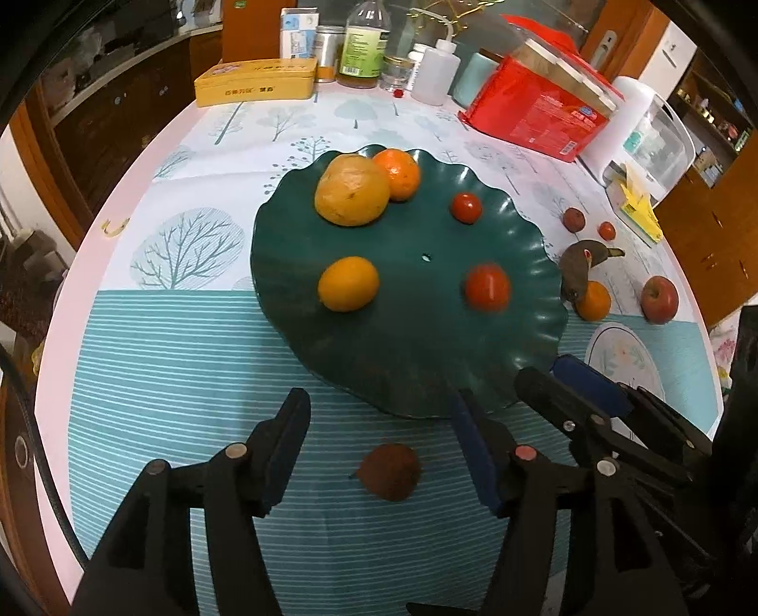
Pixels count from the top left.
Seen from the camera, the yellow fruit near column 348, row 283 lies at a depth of 6.3 inches.
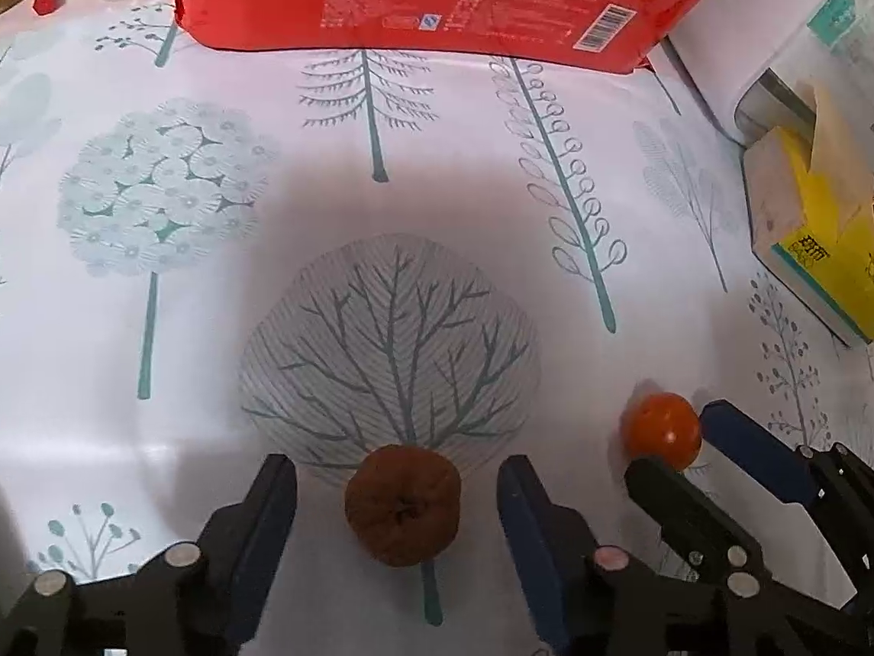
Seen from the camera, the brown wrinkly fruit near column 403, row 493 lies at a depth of 4.4 inches.
